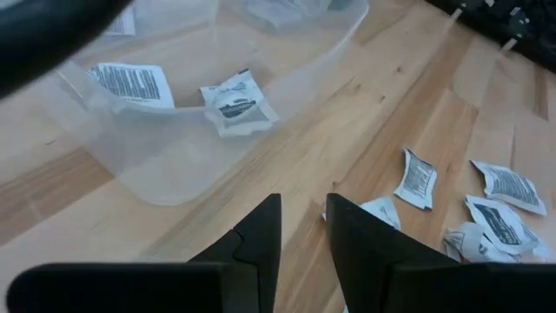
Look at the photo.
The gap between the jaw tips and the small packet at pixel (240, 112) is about 111 millimetres.
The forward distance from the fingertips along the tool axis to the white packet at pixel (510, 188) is 117 millimetres.
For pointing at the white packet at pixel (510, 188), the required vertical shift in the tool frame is down.
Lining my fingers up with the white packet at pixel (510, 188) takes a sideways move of 185 millimetres right.
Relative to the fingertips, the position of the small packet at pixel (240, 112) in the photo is higher.
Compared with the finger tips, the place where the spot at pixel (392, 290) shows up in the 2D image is lower.
